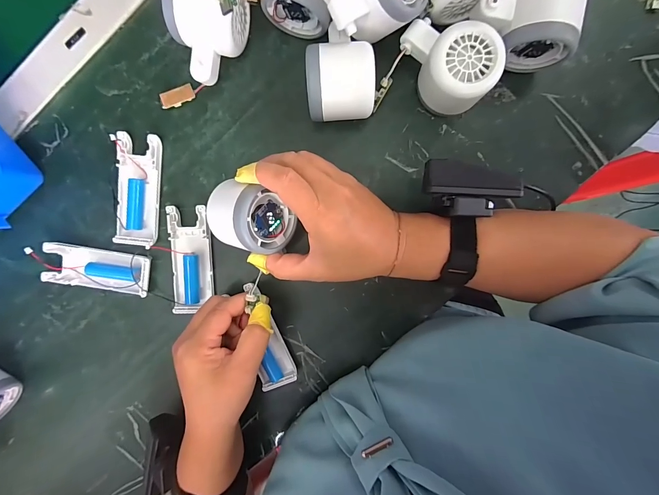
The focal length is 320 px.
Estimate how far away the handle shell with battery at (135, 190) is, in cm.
31.0
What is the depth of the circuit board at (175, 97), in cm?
30.5
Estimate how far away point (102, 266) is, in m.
0.31
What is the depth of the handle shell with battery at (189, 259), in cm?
31.6
